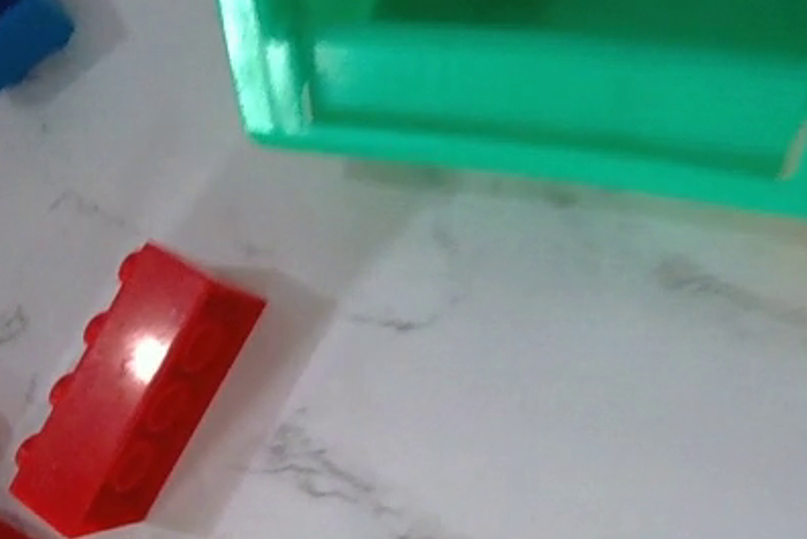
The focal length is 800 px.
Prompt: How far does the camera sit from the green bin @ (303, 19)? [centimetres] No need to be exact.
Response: Depth: 16 centimetres.

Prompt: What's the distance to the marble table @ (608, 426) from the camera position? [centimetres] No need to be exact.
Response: Around 17 centimetres.

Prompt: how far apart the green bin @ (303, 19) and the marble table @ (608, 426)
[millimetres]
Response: Close to 105 millimetres.

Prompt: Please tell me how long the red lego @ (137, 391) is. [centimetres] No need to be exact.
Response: 6 centimetres end to end.

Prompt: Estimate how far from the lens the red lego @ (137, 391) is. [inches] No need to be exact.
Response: The camera is 7 inches from the red lego @ (137, 391).

